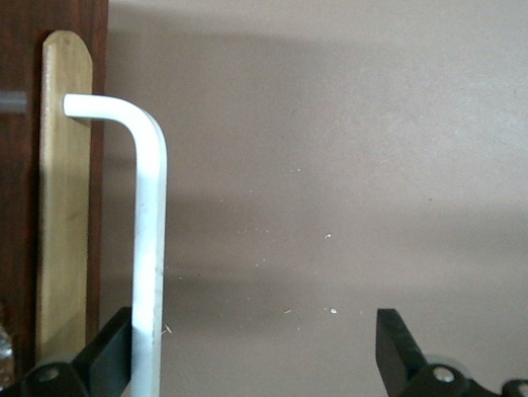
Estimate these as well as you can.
Question: To line the hand up with the handle near x=150, y=237, how far left or right, and how far up or down? Answer in centimeters. A rough figure will do.
Answer: left 3 centimetres; up 5 centimetres

Question: Looking at this photo, what's the depth of the handle near x=150, y=237? Answer in centimeters. A rough figure will do.
Answer: 13 centimetres

